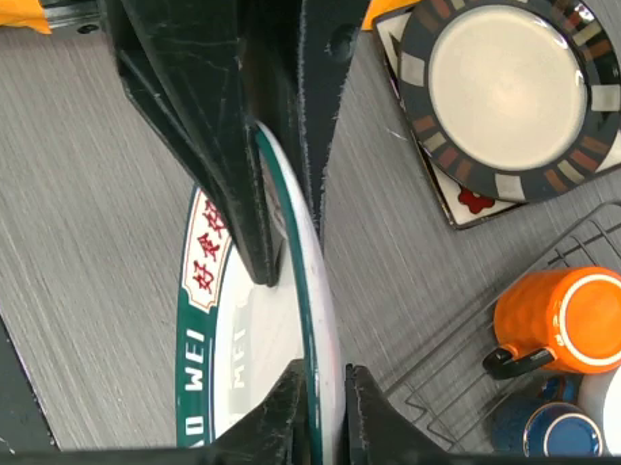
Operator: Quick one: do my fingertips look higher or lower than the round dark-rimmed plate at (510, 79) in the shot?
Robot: lower
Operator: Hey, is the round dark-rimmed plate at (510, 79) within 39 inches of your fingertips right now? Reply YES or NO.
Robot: YES
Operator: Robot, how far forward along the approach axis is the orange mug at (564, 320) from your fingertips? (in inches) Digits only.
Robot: 6.5
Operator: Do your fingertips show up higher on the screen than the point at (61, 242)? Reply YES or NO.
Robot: NO
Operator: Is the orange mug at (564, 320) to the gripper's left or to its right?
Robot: right
